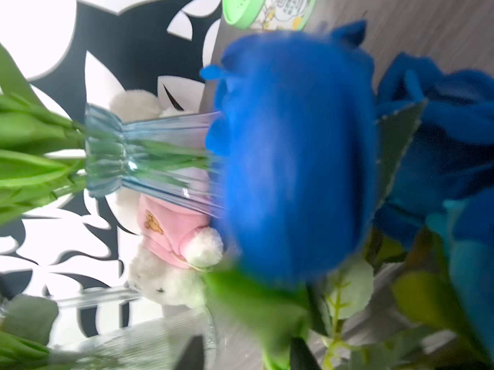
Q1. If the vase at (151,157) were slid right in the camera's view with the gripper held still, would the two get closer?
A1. yes

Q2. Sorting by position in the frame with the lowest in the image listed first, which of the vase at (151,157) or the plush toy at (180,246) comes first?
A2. the plush toy

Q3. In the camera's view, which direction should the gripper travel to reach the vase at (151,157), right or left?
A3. left

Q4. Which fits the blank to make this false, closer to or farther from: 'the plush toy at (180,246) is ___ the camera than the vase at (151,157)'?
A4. closer to

